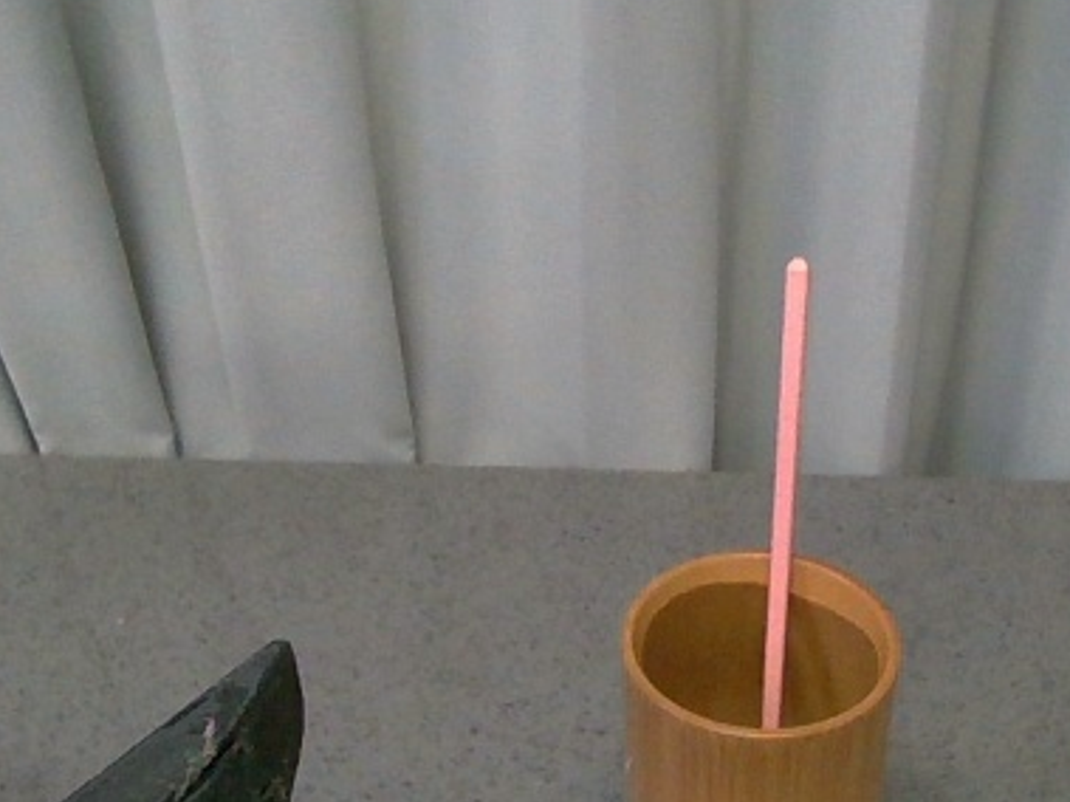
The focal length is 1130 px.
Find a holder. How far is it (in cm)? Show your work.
Pixel: (760, 783)
Endpoints: (630, 783), (882, 783)
Size in the image = 882 − 630 = 252 px
Real size ≈ 7.5 cm
Depth = focal length × real size / size in the image = 1130 × 7.5 / 252 = 33.6 cm
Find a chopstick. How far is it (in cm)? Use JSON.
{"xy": [783, 487], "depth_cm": 35.9}
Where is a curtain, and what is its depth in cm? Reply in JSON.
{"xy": [597, 69], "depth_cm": 52.1}
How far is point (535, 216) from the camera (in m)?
0.577
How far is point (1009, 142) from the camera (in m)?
0.596
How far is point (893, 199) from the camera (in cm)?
56.4
